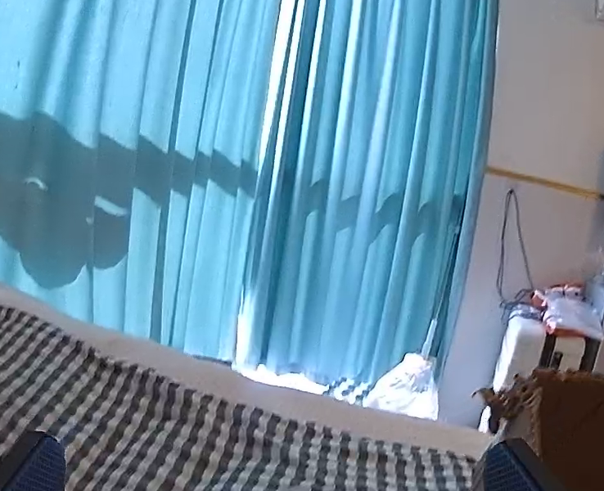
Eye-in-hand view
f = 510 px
Point (401,206) sits deeper in the scene than point (23,12), by 129.4cm.
Seen from the camera, of point (504,97) and point (22,395) the further one is point (504,97).
Looking through the camera, point (124,439) is about 44.2cm away.
Taking depth into account, point (401,206) and point (22,395) are 189.1cm apart.
Comparing how far point (68,424) and point (579,164) are from the camera, the nearer is point (68,424).
